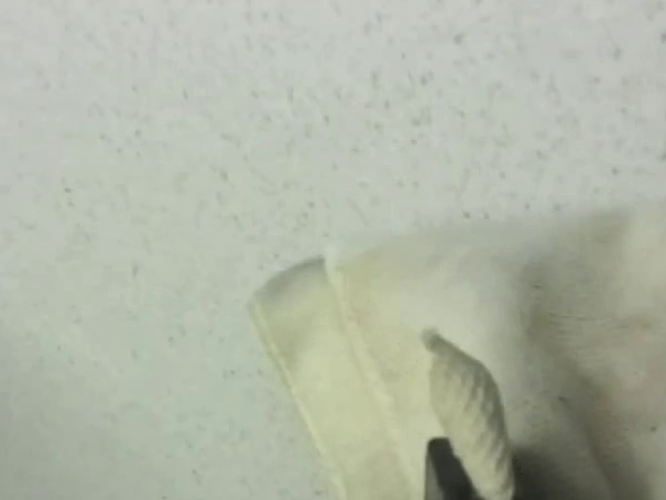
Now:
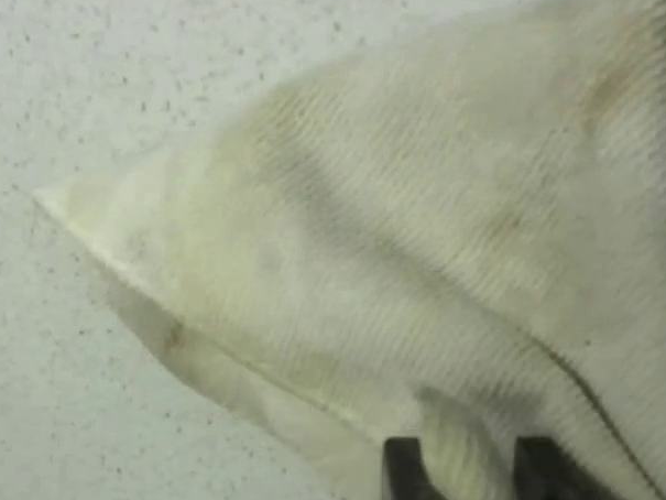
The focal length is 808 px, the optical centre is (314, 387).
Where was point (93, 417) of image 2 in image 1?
out of view
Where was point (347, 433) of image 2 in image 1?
out of view
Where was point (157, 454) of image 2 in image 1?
out of view
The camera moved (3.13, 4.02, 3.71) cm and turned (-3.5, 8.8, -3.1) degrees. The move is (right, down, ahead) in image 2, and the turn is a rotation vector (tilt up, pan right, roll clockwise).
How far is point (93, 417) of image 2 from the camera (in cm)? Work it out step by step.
Same point in image 1: out of view, so can't triangulate
Estimated depth: about 29.4 cm
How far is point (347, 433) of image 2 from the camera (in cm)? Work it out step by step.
Same point in image 1: out of view, so can't triangulate
Estimated depth: about 18.6 cm
